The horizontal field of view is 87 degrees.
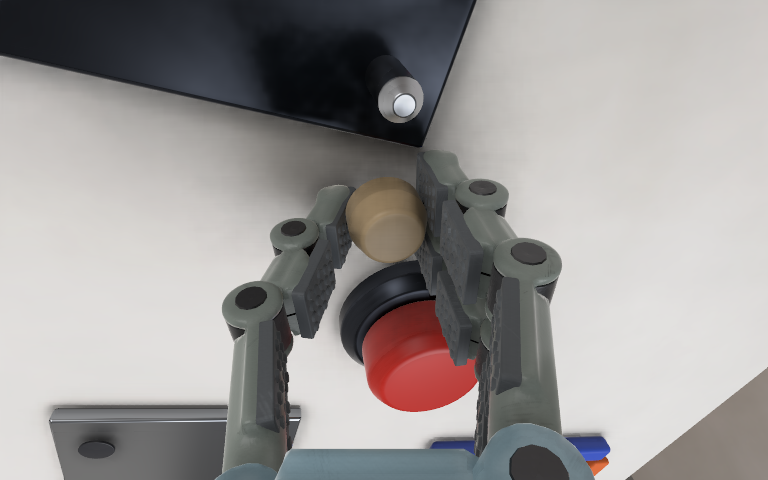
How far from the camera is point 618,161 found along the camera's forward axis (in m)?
0.17

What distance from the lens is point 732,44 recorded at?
0.15 metres

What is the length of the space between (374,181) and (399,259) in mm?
26

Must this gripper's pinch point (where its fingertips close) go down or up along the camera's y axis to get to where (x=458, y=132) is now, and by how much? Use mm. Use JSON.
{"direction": "up", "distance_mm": 32}

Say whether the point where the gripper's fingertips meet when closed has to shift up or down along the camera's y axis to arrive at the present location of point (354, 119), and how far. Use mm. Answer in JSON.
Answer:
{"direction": "up", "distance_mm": 30}

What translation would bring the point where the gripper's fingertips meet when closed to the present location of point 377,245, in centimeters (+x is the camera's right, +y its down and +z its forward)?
(-0.3, 1.0, -2.0)

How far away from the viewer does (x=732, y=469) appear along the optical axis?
156.1 cm

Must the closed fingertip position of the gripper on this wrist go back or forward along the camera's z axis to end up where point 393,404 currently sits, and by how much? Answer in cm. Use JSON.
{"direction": "forward", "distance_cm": 3.2}

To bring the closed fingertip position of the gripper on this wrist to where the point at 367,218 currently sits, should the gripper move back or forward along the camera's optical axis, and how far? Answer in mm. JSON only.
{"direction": "back", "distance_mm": 25}

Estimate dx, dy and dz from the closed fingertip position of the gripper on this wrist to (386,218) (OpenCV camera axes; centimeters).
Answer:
(0.0, 0.2, -2.6)

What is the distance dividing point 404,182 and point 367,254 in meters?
0.03

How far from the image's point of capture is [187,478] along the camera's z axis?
24.4 centimetres

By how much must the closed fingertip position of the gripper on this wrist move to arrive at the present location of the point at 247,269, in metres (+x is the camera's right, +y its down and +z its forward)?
(-0.058, 0.020, 0.023)

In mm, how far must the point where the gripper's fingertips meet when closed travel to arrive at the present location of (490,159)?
49

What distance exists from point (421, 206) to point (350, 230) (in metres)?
0.02

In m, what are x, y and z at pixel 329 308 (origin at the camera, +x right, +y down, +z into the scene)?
(-0.026, 0.032, 0.192)

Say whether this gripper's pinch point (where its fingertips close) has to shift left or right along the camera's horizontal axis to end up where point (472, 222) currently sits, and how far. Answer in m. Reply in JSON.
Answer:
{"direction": "right", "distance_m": 0.021}

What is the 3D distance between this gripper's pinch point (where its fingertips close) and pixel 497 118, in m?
0.06

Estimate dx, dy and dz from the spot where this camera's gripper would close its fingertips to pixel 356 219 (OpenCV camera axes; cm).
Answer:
(-0.9, 0.2, -2.1)

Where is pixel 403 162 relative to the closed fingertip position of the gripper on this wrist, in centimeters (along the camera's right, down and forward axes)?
(0.6, -2.1, 0.7)
